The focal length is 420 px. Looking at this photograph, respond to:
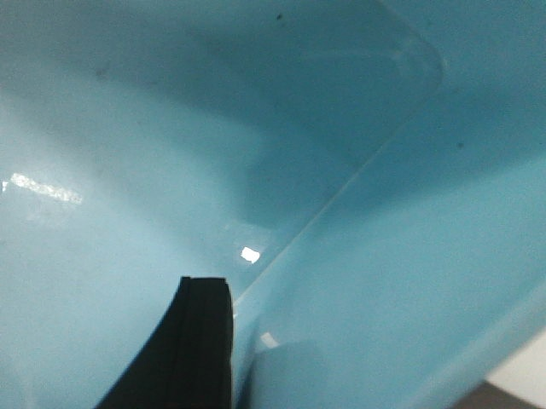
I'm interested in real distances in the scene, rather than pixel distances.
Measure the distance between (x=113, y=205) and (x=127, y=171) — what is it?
0.047ft

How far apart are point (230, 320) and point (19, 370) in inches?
4.58

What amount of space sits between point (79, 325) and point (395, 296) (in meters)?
0.132

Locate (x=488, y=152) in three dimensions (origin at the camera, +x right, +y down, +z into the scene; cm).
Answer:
(4.2, -0.8, 8.4)

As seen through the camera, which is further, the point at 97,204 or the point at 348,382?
the point at 97,204

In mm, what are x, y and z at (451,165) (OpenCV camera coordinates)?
(40, -5, 94)

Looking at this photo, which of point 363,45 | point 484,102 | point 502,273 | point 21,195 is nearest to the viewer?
point 502,273

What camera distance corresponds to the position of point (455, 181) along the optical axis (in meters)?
0.085

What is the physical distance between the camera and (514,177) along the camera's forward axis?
7.2 cm

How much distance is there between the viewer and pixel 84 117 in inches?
5.75

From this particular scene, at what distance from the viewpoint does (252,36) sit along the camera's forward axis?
133mm

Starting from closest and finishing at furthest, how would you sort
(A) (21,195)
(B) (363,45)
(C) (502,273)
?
(C) (502,273) < (B) (363,45) < (A) (21,195)

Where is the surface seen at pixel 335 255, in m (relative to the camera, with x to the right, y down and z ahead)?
(0.017, 0.018, 0.116)

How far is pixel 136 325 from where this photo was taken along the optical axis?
6.25 inches

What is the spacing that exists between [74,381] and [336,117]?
137 mm

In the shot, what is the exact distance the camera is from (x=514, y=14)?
3.30 inches

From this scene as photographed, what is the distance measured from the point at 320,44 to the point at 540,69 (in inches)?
2.46

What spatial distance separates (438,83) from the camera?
126 mm

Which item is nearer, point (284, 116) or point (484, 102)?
point (484, 102)

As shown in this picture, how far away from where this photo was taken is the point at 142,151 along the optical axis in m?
0.148

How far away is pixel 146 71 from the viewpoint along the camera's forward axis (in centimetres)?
14.0

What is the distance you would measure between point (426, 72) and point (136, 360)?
0.109 m
